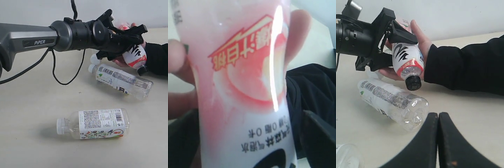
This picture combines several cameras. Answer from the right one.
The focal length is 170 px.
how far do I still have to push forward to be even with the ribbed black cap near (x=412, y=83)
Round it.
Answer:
about 16 centimeters
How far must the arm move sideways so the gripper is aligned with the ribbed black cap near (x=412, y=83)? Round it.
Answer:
4 centimeters to the left
